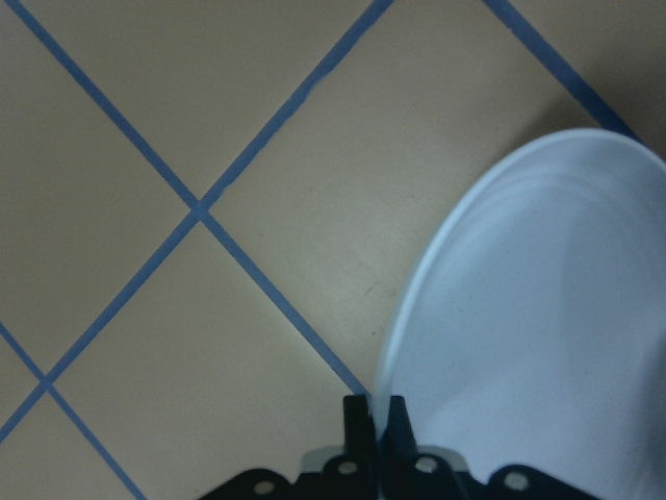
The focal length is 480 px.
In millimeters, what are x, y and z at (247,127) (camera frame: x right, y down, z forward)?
(-62, -87, 338)

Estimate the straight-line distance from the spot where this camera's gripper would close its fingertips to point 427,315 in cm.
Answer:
4.4

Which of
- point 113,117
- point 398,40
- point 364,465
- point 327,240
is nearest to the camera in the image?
point 364,465

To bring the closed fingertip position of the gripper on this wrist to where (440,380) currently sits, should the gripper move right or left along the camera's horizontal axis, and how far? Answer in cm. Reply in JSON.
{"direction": "right", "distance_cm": 2.8}

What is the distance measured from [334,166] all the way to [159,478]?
1.014 feet

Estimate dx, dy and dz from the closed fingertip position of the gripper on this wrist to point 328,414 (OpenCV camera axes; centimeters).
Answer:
(-1.8, 6.3, 19.9)

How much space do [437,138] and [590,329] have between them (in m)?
0.144

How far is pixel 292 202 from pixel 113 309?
18.4 cm

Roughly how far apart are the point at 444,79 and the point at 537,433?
0.205 m

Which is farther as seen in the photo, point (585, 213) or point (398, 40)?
point (398, 40)

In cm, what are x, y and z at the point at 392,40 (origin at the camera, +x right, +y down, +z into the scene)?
(3.6, -13.2, 30.1)

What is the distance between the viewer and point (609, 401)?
0.237 m

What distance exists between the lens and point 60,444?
443 mm

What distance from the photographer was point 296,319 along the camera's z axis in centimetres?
35.3

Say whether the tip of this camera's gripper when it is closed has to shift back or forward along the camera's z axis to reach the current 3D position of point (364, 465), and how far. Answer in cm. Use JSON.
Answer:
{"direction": "back", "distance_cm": 4.7}

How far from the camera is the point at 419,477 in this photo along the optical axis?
10.9 centimetres

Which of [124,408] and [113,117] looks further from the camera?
[124,408]

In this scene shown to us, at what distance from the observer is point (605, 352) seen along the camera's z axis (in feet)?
0.766

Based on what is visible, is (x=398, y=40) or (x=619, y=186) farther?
(x=398, y=40)

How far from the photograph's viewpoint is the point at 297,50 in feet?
1.046

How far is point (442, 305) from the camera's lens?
7.15 inches

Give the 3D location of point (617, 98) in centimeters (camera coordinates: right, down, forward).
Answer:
(15.9, -8.7, 27.2)

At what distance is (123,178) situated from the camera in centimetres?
37.4

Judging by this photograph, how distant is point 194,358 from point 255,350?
0.182ft

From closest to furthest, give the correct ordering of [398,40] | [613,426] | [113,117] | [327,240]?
[613,426], [398,40], [327,240], [113,117]

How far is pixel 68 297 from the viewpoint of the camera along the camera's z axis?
41.0 cm

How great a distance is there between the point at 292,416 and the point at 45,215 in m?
0.263
